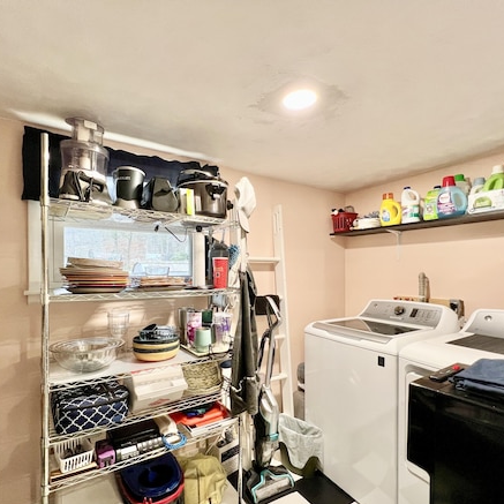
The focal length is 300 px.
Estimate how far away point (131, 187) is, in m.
1.429
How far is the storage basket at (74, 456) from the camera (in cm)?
137.2
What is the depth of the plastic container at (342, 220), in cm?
261.9
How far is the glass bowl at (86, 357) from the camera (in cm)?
139.4
